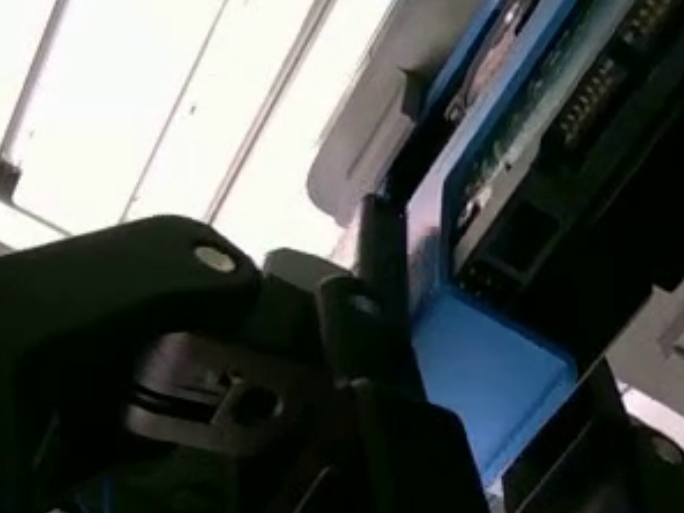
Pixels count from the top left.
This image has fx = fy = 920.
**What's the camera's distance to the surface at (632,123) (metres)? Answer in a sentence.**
Seen from the camera, the surface at (632,123) lies at a depth of 0.108 metres.

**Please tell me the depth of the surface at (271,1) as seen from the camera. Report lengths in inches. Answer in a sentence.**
The surface at (271,1) is at a depth of 10.0 inches.

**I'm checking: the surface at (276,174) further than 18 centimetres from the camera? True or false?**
true

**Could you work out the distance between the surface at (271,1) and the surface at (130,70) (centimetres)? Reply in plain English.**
Straight-line distance, the surface at (271,1) to the surface at (130,70): 4.5 centimetres.

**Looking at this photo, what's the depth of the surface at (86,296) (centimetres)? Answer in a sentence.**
The distance between the lens and the surface at (86,296) is 9.3 centimetres.

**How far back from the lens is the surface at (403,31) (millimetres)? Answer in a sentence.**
Along the camera's viewing axis, the surface at (403,31) is 246 millimetres out.

